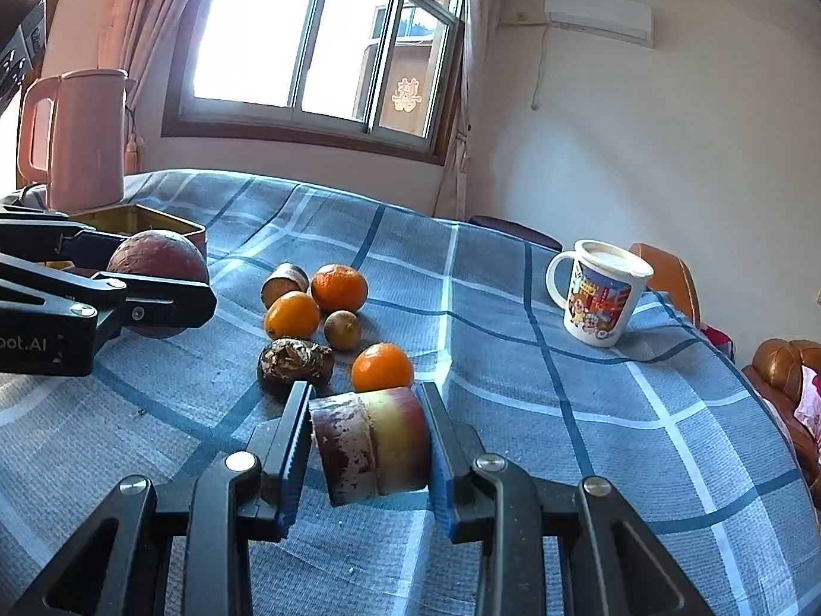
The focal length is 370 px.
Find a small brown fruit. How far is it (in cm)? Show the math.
Pixel: (342, 327)
Edges: (342, 310), (342, 351)
Size in the image = 351 − 310 = 41 px
Physical size ≈ 2.8 cm
Distance from the camera = focal length × physical size ÷ size in the image = 370 × 2.8 ÷ 41 = 25.3 cm
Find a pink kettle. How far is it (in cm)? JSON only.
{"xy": [82, 155], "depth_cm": 38.5}
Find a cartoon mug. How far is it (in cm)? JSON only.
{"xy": [609, 278], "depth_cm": 30.0}
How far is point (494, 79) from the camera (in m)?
2.180
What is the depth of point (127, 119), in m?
0.864
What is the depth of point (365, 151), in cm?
179.4
